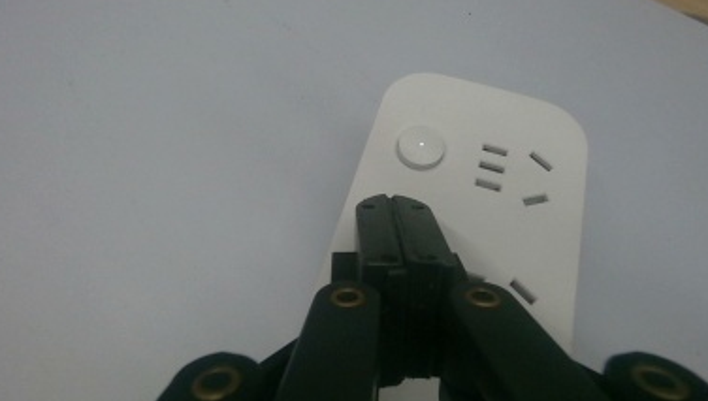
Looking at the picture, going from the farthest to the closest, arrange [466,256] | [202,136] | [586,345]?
1. [202,136]
2. [586,345]
3. [466,256]

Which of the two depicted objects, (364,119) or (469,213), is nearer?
(469,213)

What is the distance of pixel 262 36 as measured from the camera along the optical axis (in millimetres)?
190

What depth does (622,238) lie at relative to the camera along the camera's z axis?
154 mm

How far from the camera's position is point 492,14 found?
0.203 metres

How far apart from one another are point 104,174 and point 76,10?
0.097 metres

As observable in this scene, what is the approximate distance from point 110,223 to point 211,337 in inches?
2.31

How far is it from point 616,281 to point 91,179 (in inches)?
7.80

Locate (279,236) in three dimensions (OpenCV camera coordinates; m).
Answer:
(-0.027, 0.013, 0.148)

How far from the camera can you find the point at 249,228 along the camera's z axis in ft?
0.488

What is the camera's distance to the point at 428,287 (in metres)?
0.072

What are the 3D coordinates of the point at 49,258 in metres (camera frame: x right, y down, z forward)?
(-0.107, 0.021, 0.140)

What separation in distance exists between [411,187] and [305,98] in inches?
2.96

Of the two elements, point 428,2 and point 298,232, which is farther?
point 428,2

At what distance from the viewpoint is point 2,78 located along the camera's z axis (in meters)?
0.174

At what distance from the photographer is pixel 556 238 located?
0.118 metres

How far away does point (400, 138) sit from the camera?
5.06 inches

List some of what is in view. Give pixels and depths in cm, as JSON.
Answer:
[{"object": "sockets", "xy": [513, 174], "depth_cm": 12.6}, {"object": "round button", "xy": [420, 147], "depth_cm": 12.7}]
